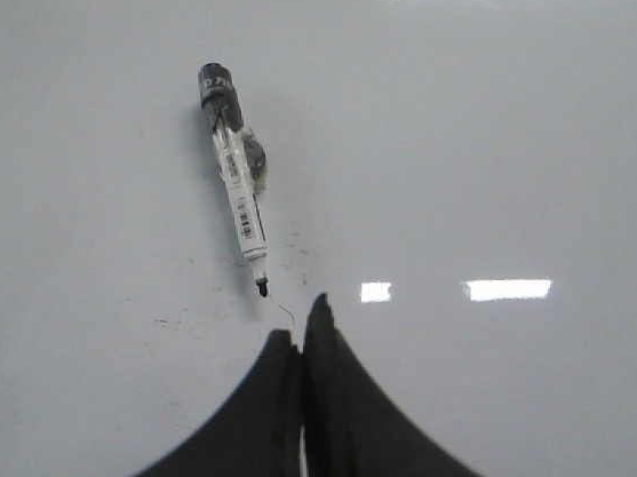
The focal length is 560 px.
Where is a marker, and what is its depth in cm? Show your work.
Pixel: (241, 157)
Opposite edges: (215, 63), (266, 252)
Apparent span = √((266 - 215)² + (252 - 63)²) = 196 px
Real span ≈ 11.5 cm
Depth = focal length · real span / apparent span = 560 · 11.5 / 196 = 32.9 cm
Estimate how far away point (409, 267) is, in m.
0.335
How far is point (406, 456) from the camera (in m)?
0.073
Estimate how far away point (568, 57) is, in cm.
35.1
